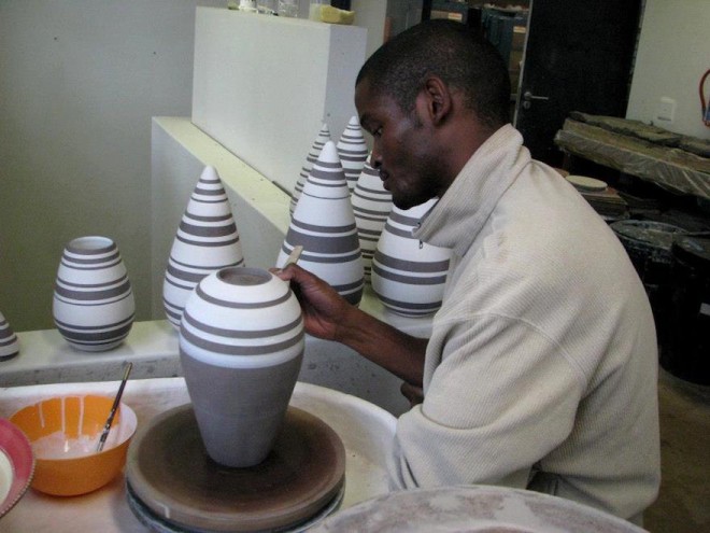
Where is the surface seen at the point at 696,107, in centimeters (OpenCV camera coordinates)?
(198, -92, 409)

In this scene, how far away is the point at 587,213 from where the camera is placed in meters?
0.98

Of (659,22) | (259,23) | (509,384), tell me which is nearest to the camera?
(509,384)

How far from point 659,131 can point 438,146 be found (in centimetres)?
347

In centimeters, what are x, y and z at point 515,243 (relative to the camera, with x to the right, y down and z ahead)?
(20, -3, 88)

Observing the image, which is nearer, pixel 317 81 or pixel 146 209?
pixel 317 81

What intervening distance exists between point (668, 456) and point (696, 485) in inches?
6.9

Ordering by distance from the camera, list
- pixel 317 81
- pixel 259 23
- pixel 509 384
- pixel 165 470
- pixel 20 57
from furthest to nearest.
pixel 20 57 → pixel 259 23 → pixel 317 81 → pixel 165 470 → pixel 509 384

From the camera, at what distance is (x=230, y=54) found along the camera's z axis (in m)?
2.81

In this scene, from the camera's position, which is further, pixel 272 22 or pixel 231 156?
pixel 231 156

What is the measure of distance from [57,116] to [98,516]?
296 centimetres

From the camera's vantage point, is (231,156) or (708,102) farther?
(708,102)

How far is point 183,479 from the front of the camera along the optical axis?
100 centimetres

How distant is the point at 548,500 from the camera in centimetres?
53

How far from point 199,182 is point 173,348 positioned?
13.1 inches

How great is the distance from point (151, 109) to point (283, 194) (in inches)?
67.2

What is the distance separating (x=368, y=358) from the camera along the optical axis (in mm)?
1304

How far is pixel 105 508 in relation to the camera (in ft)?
3.41

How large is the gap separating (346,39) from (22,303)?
2560 mm

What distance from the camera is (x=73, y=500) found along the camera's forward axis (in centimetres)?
104

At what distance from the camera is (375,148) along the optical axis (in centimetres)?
113

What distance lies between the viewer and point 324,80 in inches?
78.7

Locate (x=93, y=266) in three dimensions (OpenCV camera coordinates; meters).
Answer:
(-0.48, 0.00, 1.28)
